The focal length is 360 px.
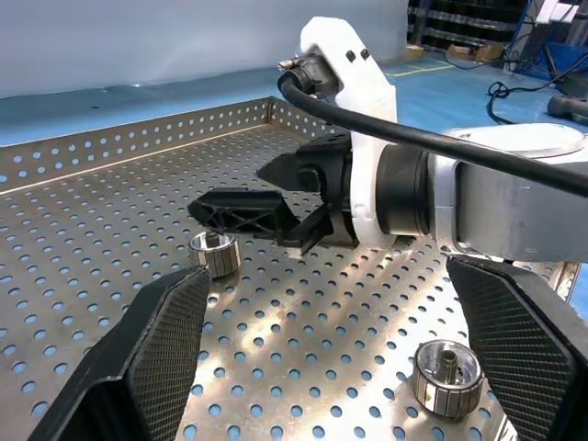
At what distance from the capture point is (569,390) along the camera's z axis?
0.200 ft

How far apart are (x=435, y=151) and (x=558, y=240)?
0.066 metres

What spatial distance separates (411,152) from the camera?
0.548ft

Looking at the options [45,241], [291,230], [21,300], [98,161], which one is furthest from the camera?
[98,161]

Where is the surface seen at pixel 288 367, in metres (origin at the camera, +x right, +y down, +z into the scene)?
(-0.005, 0.083, 0.206)

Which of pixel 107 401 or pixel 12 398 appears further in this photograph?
pixel 12 398

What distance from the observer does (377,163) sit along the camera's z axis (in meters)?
0.170

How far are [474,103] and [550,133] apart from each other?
697 mm

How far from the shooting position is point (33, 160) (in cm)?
33.3

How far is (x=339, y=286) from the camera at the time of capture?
26.4cm

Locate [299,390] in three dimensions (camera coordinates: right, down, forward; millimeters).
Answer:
(2, 91, 195)

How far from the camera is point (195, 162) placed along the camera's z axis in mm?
404

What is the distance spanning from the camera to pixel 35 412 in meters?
0.173

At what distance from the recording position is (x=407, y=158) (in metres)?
0.166

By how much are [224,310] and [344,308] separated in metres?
0.081

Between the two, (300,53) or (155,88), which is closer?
(300,53)

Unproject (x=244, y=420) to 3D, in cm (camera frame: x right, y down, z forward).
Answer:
(-2.6, 9.9, 17.9)

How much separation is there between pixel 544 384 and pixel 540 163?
0.068m

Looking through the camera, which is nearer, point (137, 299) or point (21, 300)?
point (137, 299)

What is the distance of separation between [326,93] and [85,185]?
28.6 centimetres

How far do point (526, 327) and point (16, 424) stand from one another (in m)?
0.214

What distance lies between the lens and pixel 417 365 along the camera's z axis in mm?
198

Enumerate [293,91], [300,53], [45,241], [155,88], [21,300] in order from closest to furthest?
1. [293,91]
2. [300,53]
3. [21,300]
4. [45,241]
5. [155,88]
